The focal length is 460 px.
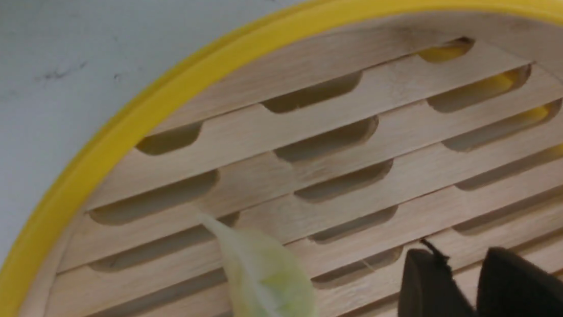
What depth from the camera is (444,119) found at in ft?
0.48

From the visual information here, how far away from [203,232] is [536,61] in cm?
11.5

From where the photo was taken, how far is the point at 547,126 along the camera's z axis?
0.15 metres

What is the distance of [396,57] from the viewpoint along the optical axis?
5.43 inches

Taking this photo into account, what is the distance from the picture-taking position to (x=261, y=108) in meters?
0.13

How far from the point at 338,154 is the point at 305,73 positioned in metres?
0.03

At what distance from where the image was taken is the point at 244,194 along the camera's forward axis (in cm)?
13.4

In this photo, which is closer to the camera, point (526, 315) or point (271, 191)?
point (526, 315)

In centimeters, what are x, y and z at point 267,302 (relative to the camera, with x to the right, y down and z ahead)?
(-0.3, 3.6, 11.5)

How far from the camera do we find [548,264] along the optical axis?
15.6cm

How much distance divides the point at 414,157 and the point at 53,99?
118mm

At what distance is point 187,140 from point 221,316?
5.3 cm

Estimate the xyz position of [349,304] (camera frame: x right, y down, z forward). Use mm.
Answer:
(21, 46, 143)

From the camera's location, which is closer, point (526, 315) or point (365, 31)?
point (526, 315)

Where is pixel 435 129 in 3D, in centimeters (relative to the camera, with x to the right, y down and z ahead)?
(4.8, -0.9, 14.6)

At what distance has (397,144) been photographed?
0.14m

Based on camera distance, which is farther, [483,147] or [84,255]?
[483,147]

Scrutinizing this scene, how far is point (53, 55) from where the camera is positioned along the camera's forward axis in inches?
5.96

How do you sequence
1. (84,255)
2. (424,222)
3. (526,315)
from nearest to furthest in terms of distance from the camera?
(526,315)
(84,255)
(424,222)

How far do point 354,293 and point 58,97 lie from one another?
0.12 metres

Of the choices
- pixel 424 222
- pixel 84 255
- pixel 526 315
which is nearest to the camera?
pixel 526 315

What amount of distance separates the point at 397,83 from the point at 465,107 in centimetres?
2.4

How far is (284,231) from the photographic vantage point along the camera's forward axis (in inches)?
5.39
